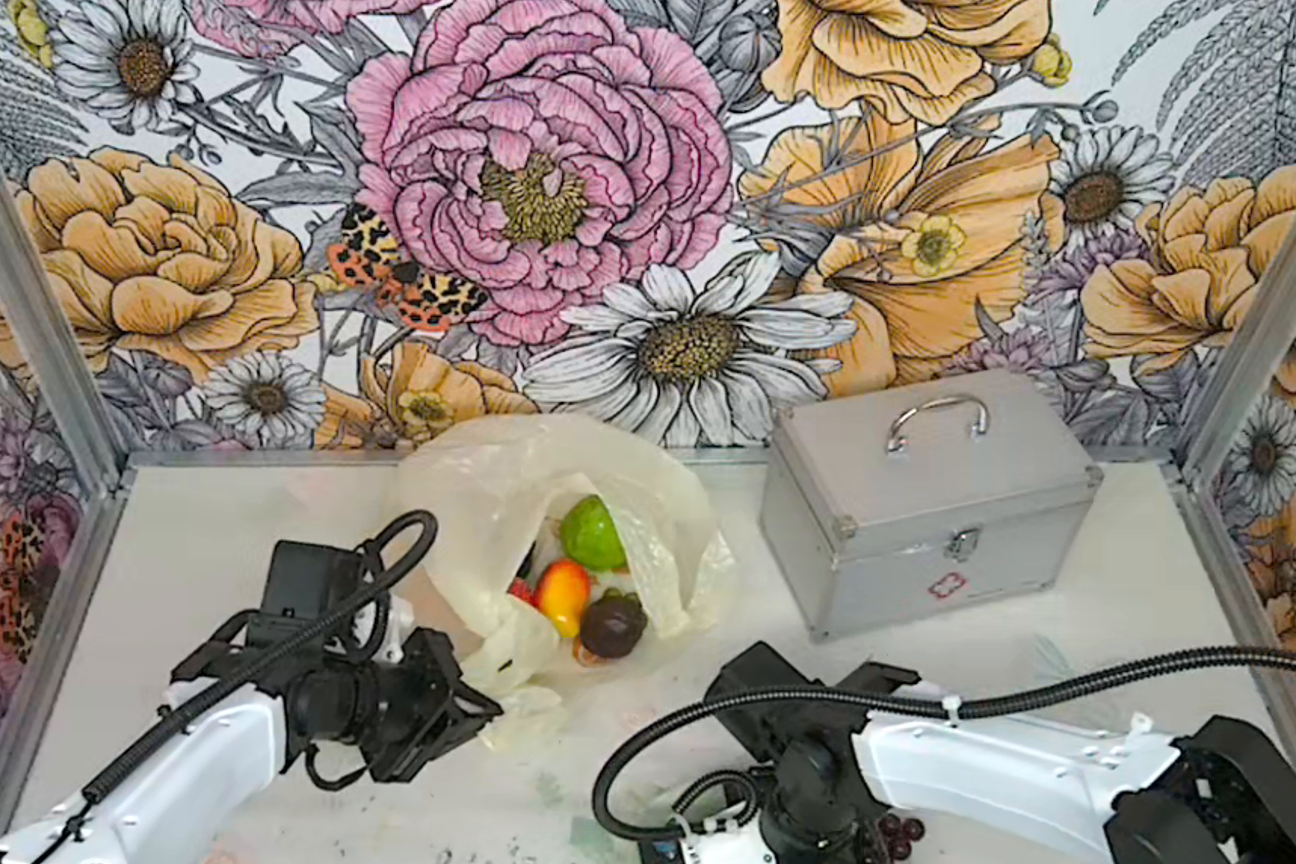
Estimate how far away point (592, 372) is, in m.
1.209
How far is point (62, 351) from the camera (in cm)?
114.8
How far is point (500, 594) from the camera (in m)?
0.908
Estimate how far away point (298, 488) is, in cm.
123.6
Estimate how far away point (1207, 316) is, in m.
1.161
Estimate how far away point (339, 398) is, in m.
1.233
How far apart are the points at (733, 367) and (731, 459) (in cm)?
12.1
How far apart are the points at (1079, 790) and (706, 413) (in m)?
0.773
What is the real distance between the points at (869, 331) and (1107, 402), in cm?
29.8
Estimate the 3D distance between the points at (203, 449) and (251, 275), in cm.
25.8
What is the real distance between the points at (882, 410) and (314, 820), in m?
0.611
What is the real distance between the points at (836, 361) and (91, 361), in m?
0.776
